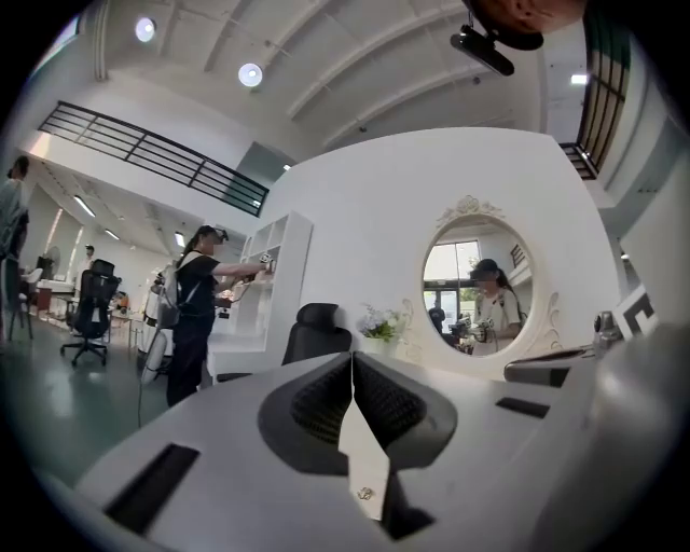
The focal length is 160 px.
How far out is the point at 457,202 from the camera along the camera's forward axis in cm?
61.9

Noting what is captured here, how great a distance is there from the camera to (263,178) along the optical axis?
3338 mm

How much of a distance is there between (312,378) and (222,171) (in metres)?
4.212

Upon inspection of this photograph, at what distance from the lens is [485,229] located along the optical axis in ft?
1.895

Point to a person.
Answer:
[197, 314]

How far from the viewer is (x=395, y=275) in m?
0.760

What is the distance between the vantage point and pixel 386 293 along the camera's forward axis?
76.5 centimetres

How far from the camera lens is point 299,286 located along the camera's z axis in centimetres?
129.5

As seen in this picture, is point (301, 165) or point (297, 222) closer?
point (297, 222)

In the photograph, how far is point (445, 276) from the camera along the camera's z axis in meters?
0.651

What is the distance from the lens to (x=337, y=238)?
1133 mm

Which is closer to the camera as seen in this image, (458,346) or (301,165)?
(458,346)

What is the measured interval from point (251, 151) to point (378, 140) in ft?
12.243

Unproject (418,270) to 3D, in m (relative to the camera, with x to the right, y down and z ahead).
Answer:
(0.313, -0.022, 0.687)

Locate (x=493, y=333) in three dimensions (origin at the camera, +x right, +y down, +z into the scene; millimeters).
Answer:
(545, 221, 473)

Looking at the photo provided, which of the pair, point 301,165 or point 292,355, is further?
point 301,165

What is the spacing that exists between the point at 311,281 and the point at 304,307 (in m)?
0.231

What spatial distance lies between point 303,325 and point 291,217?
89.2 cm
